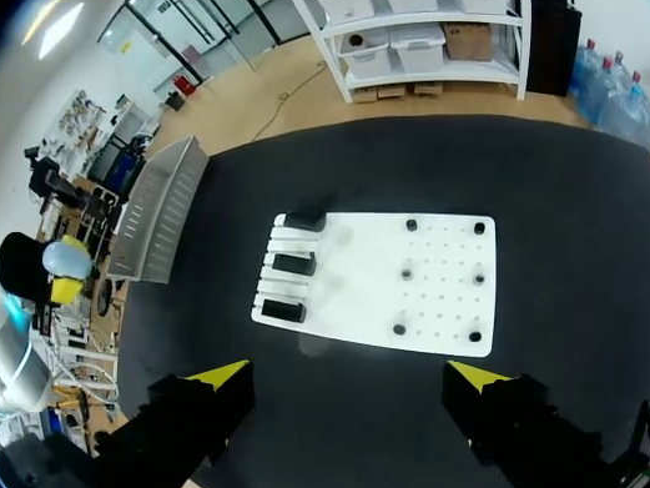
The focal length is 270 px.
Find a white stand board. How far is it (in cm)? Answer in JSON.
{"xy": [392, 287], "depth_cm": 29.1}
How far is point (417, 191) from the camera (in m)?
0.321
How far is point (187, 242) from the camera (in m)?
0.437
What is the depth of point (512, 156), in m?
0.293
